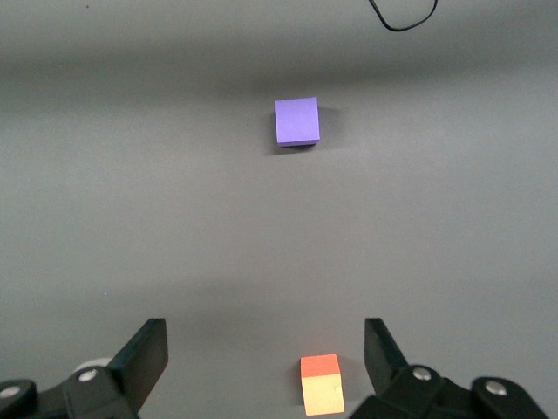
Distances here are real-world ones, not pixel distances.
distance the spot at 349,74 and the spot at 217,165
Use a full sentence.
The direct distance between the spot at 349,74 and the spot at 217,165 works out to 25.4 centimetres.
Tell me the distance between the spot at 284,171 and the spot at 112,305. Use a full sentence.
Measured in 3D, the distance from the spot at 284,171 to the spot at 112,305 is 37.4 centimetres.
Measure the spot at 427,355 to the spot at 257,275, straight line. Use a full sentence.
Between the spot at 427,355 and the spot at 257,275, the distance is 31.5 centimetres.
